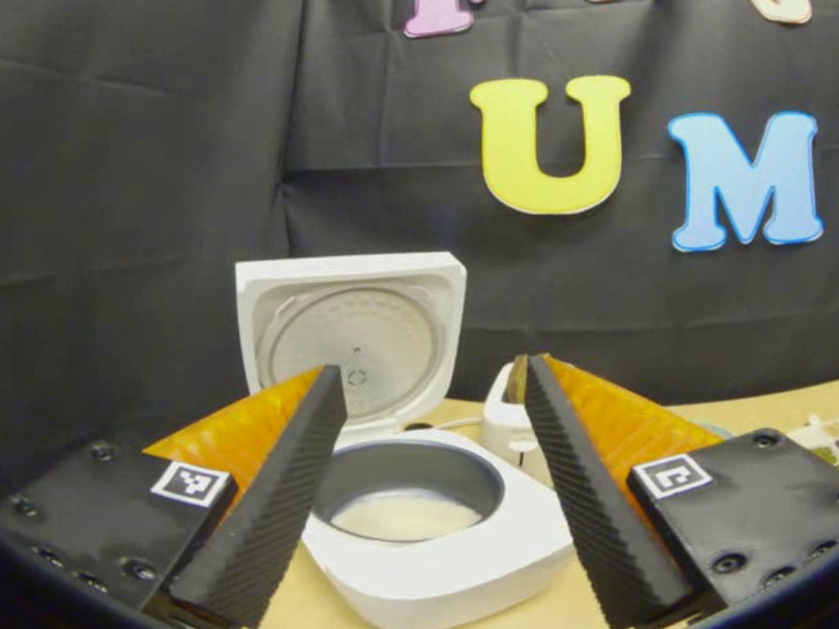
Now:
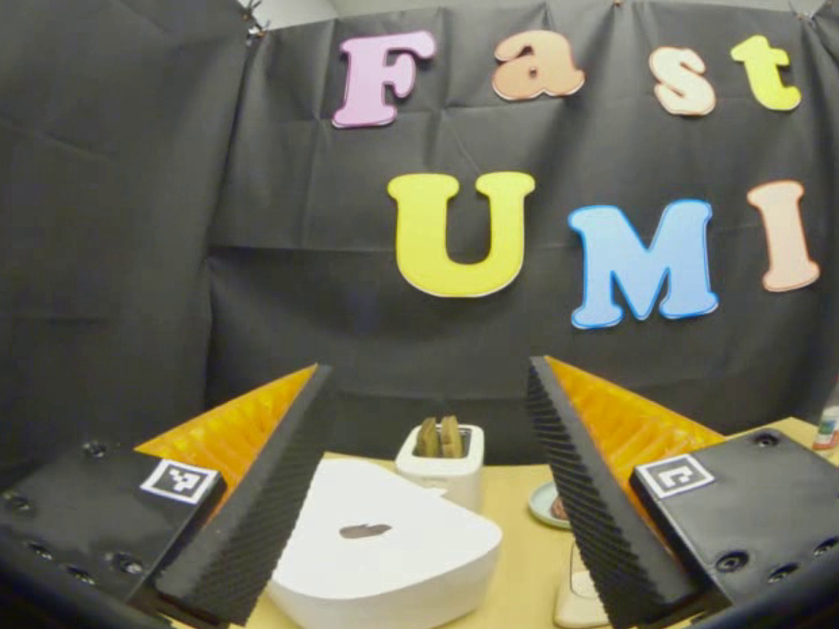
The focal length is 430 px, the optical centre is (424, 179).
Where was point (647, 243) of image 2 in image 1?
[752, 157]
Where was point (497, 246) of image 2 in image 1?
[592, 157]
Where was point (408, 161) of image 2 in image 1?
[491, 68]
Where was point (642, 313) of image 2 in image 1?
[746, 237]
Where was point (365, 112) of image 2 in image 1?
[439, 20]
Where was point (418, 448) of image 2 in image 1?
[507, 392]
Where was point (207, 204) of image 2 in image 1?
[277, 130]
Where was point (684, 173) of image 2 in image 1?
[786, 83]
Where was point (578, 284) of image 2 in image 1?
[680, 200]
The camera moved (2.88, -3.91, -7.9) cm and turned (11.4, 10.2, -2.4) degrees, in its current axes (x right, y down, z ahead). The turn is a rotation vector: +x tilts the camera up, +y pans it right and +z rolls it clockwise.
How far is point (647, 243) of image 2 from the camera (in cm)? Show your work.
In image 1: (752, 157)
Lens distortion: too large to triangulate
Depth by eye ≈ 89.2 cm
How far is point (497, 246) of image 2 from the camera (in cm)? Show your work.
In image 1: (592, 157)
Lens distortion: too large to triangulate
Depth by eye ≈ 97.8 cm
